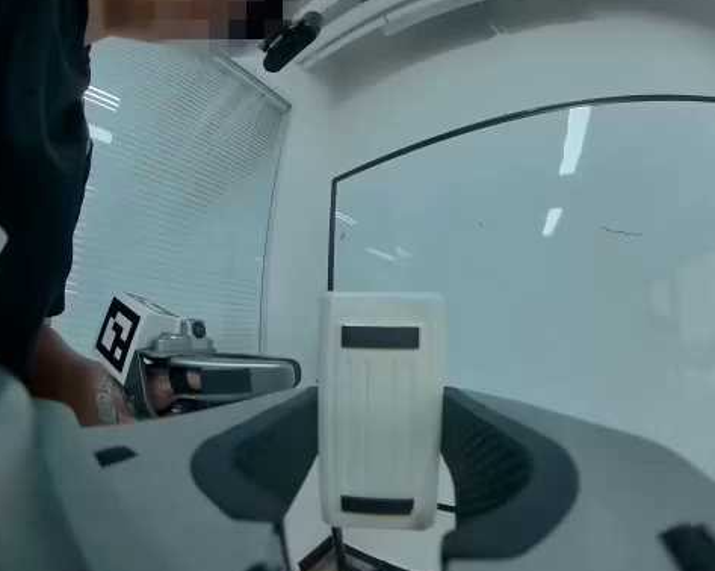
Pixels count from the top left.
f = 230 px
the point at <472, 228> depth (from camera): 45 cm
can see the eraser: 1
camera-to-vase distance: vase not visible
